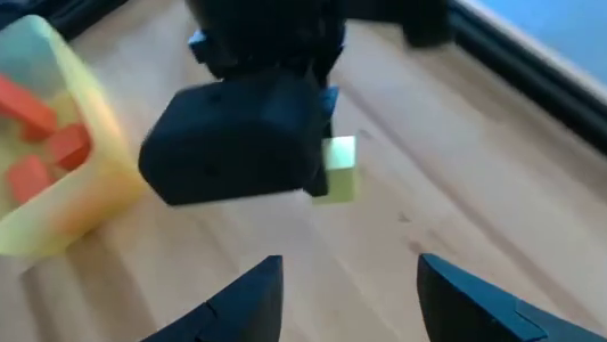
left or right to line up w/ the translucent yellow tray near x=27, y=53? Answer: Left
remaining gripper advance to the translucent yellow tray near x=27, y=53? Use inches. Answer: 10 in
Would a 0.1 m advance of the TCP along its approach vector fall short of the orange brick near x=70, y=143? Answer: Yes
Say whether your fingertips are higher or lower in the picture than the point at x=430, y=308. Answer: Higher
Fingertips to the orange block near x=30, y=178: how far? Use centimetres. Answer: 34 cm
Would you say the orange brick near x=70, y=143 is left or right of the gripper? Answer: Left
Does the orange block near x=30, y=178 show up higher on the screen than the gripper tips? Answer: Yes
